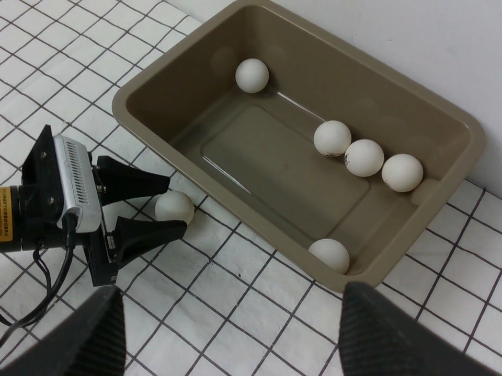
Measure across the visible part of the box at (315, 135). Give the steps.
Actual size ≈ 30.6 cm
Edges: (189, 35), (427, 225)
Size in pixels = √((427 - 189)² + (225 - 35)²) = 305 px
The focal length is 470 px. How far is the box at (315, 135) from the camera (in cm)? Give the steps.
Distance = focal length × actual size / size in pixels = 470 × 30.6 / 305 = 47.2 cm
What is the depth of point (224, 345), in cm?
43.4
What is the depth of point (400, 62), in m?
0.484
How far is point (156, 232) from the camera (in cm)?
40.8
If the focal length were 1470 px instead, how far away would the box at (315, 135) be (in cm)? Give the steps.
Distance = focal length × actual size / size in pixels = 1470 × 30.6 / 305 = 147.5 cm
